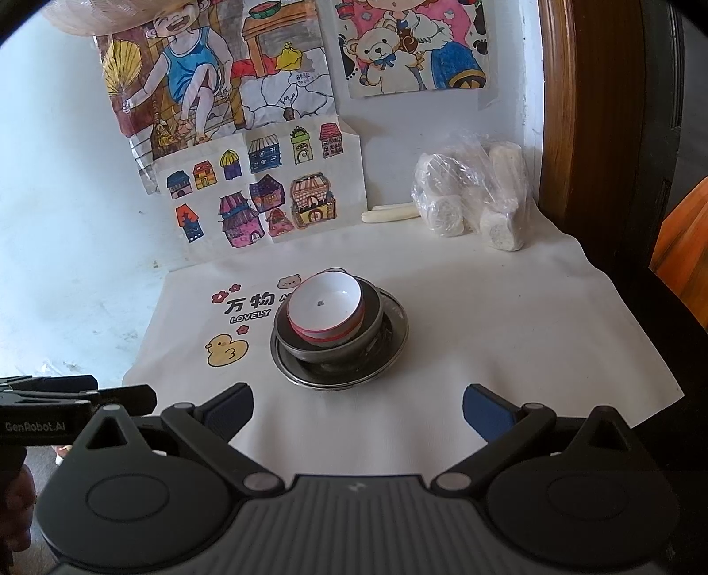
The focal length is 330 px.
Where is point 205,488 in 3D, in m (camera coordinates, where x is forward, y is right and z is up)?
(0.050, -0.029, -0.033)

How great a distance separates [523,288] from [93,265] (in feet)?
2.871

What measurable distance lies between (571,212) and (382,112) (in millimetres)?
393

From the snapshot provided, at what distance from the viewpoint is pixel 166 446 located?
74 millimetres

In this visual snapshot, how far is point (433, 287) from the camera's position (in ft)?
1.516

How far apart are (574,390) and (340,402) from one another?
0.840 ft

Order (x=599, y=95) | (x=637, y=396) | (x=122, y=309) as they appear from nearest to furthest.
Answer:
1. (x=637, y=396)
2. (x=599, y=95)
3. (x=122, y=309)

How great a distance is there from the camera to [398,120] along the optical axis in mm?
512

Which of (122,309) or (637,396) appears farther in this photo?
(122,309)

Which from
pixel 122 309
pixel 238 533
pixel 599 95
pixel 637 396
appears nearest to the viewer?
pixel 238 533

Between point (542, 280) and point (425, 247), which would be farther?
point (425, 247)

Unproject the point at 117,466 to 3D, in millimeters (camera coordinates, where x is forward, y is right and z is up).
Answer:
(49, -51, -33)

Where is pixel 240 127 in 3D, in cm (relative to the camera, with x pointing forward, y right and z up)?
(47.4, -20.3, 31.2)

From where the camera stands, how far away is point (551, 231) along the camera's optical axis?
0.512 m

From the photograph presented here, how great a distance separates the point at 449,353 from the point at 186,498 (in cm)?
35.2

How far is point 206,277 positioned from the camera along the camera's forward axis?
0.586 meters

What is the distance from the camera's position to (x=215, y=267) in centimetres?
60.4

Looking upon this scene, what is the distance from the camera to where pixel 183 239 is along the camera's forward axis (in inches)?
23.46

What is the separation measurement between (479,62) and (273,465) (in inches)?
27.56

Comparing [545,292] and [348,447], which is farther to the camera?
[545,292]

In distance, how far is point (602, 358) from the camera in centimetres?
30.7

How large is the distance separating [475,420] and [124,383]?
0.514m

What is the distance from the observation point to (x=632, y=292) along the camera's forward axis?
554mm
